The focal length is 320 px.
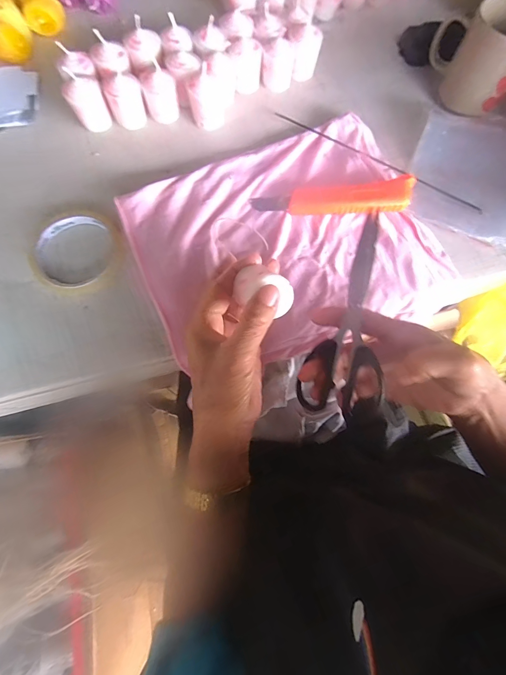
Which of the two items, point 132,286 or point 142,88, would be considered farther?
point 142,88

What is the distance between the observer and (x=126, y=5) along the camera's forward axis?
0.437m

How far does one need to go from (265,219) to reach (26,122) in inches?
11.71

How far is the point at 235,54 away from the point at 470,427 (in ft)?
1.503

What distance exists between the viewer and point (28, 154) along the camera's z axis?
36.2cm

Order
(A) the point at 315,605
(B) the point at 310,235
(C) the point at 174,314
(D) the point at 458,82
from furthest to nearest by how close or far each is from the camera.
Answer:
(D) the point at 458,82 > (B) the point at 310,235 > (C) the point at 174,314 > (A) the point at 315,605

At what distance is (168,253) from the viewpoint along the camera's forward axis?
0.319 metres

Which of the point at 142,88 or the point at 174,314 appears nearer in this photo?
the point at 174,314

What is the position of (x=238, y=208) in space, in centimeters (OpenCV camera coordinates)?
(-1.5, -13.7, 34.4)

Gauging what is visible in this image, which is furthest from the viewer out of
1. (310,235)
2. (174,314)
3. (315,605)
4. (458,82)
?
(458,82)

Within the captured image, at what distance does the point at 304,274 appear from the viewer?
32.5 cm

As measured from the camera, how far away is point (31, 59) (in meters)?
0.397

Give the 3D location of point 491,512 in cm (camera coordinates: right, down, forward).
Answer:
(16.2, 11.9, 21.9)

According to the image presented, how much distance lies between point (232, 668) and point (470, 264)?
0.400 m

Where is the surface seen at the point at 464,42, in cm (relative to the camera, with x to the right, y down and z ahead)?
(23.6, -32.9, 36.0)

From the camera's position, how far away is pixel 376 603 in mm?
163

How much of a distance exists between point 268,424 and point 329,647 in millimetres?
247

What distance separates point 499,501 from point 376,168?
0.335m

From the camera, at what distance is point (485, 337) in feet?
1.378

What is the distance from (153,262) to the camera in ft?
1.034

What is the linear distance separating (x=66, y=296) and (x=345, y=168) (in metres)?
0.323

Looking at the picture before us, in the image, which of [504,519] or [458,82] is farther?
[458,82]

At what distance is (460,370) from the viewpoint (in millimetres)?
230
